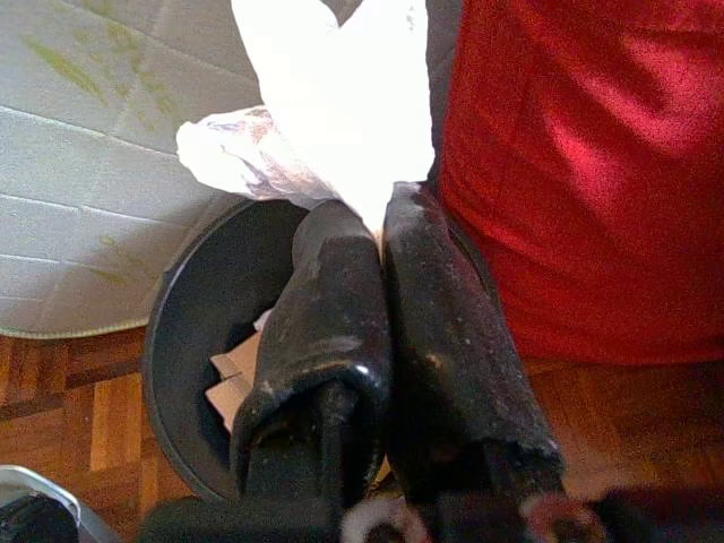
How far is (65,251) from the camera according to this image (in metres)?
0.49

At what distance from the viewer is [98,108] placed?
34.2 cm

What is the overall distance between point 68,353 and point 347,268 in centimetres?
79.2

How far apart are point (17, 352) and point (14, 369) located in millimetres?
28

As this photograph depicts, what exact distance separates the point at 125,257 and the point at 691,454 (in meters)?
0.69

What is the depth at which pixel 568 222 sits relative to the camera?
0.32 metres

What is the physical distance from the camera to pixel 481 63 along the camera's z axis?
271 millimetres

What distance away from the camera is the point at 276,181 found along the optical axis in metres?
0.09

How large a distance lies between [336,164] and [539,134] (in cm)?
22.8

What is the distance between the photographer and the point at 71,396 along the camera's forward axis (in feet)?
2.20

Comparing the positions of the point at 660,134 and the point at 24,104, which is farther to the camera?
the point at 24,104

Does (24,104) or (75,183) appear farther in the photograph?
(75,183)

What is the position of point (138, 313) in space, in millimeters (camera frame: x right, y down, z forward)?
(-324, 71, 658)

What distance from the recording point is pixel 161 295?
0.37 meters

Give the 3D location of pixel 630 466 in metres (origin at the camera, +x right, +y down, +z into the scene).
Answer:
(0.314, 0.235, 0.522)

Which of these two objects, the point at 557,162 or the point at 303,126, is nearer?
the point at 303,126

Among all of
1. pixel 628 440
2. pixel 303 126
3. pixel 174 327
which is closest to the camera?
pixel 303 126

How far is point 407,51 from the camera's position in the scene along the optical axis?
0.276ft

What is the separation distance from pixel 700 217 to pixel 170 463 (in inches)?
16.17

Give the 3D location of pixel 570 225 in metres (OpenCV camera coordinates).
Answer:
(0.151, -0.028, 0.324)

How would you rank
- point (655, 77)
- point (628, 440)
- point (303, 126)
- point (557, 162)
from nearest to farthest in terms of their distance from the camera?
point (303, 126) → point (655, 77) → point (557, 162) → point (628, 440)

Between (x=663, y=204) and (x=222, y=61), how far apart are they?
0.32 meters

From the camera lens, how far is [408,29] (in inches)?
3.29
